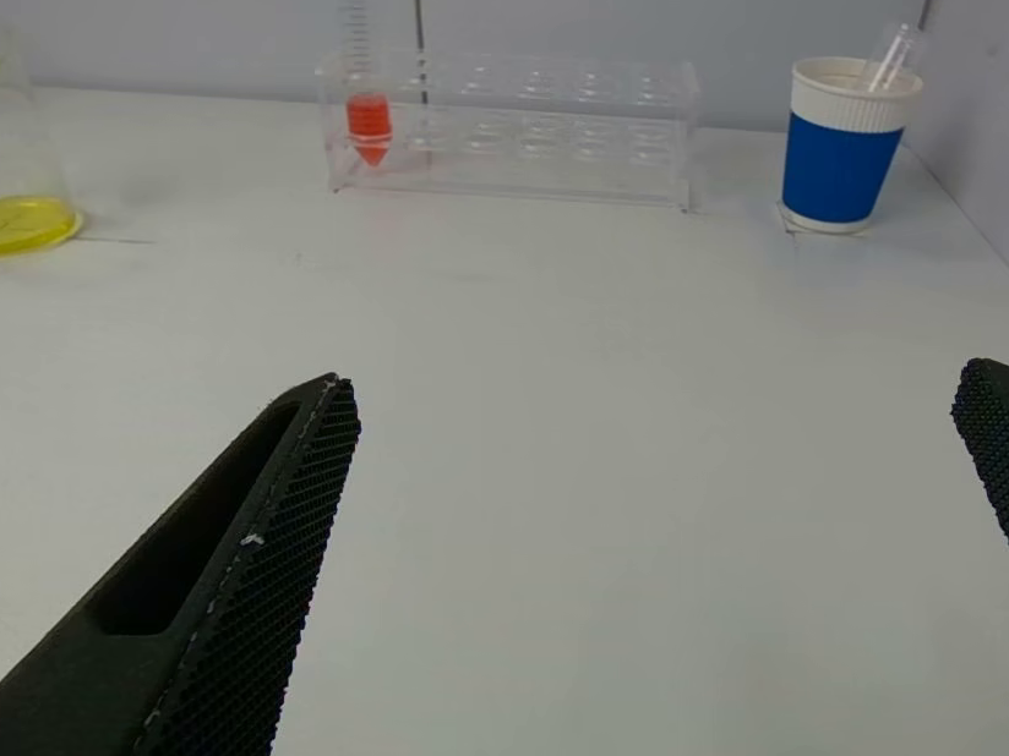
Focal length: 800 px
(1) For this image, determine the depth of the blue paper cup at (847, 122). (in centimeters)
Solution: 45.7 centimeters
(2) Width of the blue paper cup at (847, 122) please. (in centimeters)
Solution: 6.3 centimeters
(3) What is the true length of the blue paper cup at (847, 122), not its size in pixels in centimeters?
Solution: 11.1 centimeters
